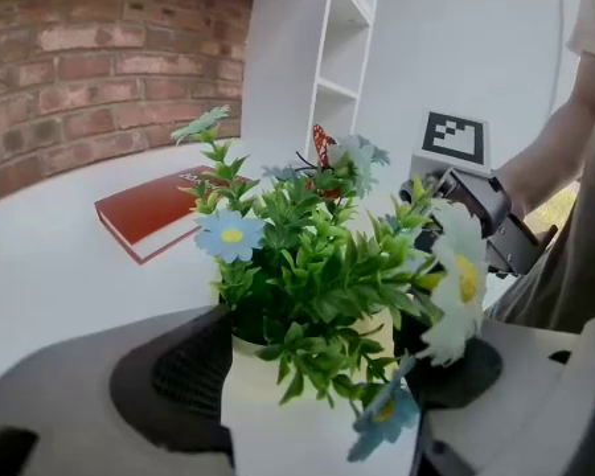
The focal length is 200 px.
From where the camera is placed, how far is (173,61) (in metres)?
0.330

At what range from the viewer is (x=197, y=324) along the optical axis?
8.3cm

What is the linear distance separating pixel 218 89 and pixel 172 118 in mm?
165

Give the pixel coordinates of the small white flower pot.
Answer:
(310, 439)

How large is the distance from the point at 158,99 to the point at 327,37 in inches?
22.16

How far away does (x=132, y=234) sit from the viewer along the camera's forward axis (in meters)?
0.220

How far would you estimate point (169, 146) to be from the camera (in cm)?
44.4

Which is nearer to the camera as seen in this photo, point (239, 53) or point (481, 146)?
point (481, 146)

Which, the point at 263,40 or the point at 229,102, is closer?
the point at 263,40

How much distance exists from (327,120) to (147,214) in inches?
24.44

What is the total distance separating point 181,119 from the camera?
0.434 meters

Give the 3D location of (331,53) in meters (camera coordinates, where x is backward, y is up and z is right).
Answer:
(-0.489, 0.610, 0.101)

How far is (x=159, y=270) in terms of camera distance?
22.8cm

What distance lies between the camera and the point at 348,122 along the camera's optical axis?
588 mm

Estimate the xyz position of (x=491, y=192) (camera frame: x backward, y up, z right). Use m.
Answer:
(-0.104, 0.029, 0.140)

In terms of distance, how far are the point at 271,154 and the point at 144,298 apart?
16.72 inches

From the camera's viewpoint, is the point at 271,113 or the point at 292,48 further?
the point at 271,113

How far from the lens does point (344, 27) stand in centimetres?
41.5
